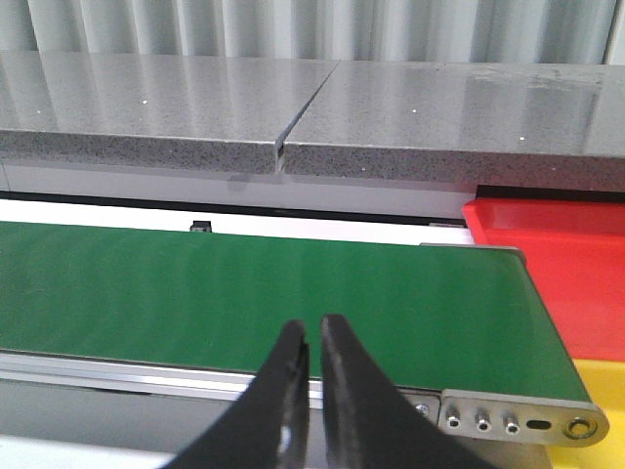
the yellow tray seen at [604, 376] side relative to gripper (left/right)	Right
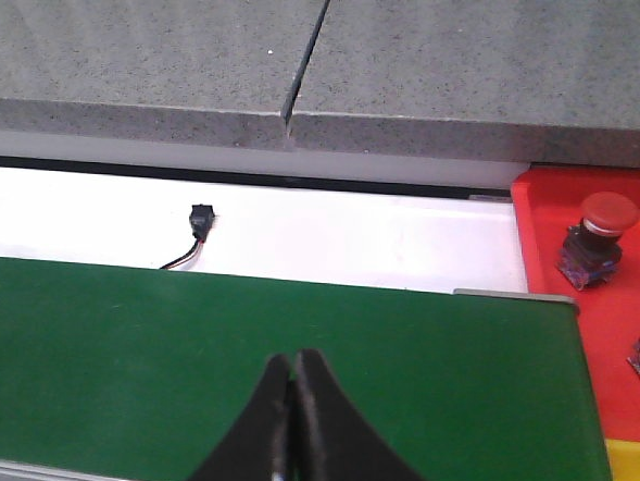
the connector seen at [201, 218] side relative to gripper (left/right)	Left
